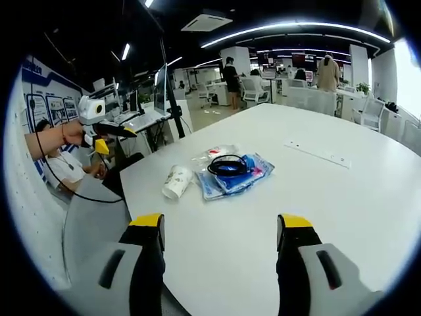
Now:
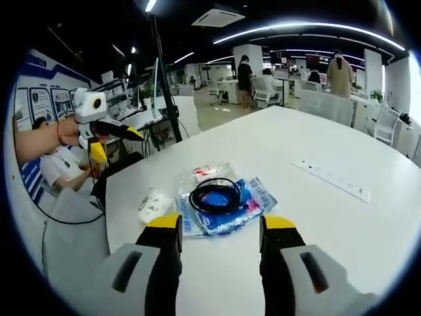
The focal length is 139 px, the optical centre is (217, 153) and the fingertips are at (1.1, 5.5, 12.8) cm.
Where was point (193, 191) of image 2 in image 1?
[209, 165]
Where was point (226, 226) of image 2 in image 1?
[239, 186]
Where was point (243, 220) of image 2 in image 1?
[251, 181]
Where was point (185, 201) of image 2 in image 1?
[202, 174]
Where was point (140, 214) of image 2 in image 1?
[167, 186]
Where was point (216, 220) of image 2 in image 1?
[231, 183]
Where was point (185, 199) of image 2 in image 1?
[202, 172]
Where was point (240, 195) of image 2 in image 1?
[246, 164]
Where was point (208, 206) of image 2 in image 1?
[224, 172]
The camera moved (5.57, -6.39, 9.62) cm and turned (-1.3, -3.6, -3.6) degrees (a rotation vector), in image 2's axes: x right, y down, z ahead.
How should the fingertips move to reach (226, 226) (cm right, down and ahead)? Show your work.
Same point in image 1: (239, 186)
Lens distortion: too large to triangulate
Depth by eye ≈ 24.5 cm
Right of the camera ≈ 1.8 cm
Down from the camera ≈ 14.2 cm
Offset = (right, down, depth) - fingertips = (1.8, 14.2, 24.5) - (1.1, 5.5, 12.8) = (0.7, 8.7, 11.7) cm
Would the fingertips close on that exact spot? no
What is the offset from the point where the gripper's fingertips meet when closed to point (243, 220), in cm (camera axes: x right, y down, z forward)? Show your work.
Same point in image 1: (251, 181)
Lens distortion: too large to triangulate
Depth by eye ≈ 25.4 cm
Right of the camera ≈ 5.3 cm
Down from the camera ≈ 13.6 cm
Offset = (right, down, depth) - fingertips = (5.3, 13.6, 25.4) - (1.1, 5.5, 12.8) = (4.2, 8.1, 12.6) cm
Would the fingertips close on that exact spot? no
